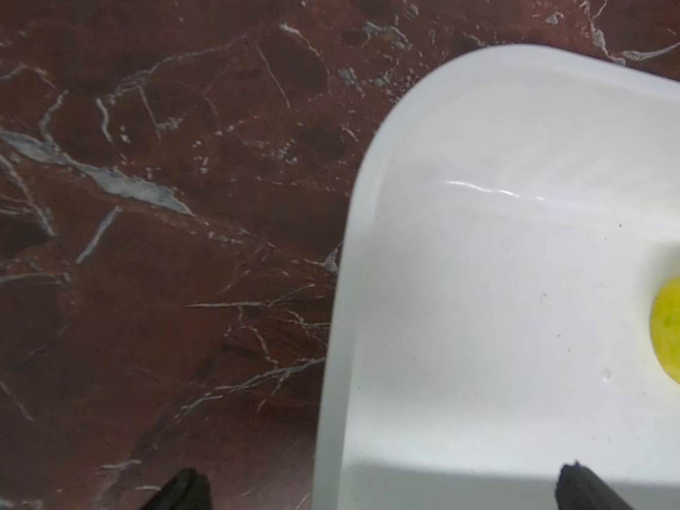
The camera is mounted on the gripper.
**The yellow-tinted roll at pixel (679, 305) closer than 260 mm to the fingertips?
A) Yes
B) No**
A) Yes

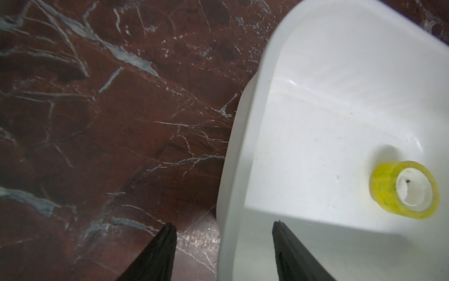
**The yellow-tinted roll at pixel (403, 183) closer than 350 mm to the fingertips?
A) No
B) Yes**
B) Yes

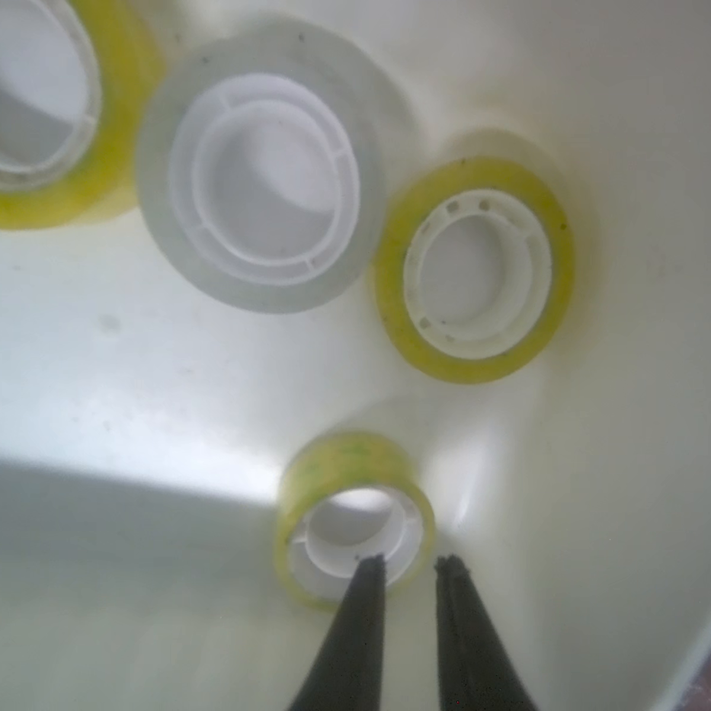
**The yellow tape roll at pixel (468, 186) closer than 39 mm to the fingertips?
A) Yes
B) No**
B) No

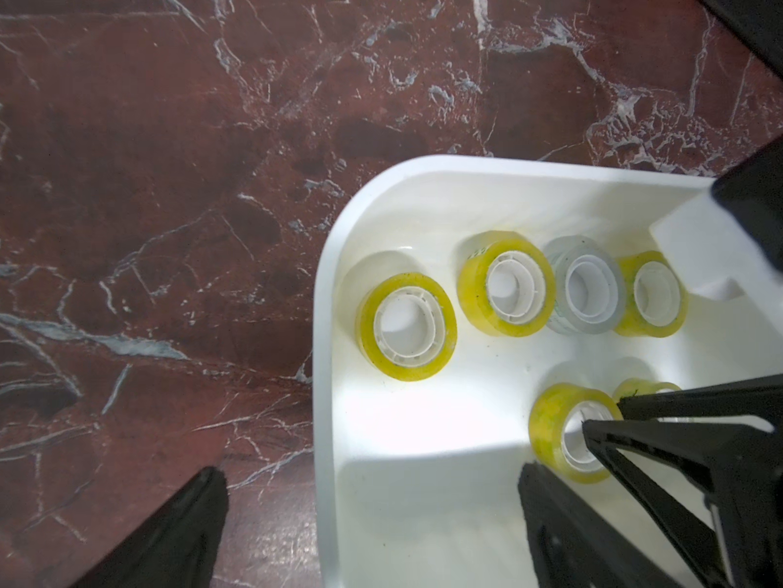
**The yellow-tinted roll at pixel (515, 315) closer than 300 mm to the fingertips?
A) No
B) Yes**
B) Yes

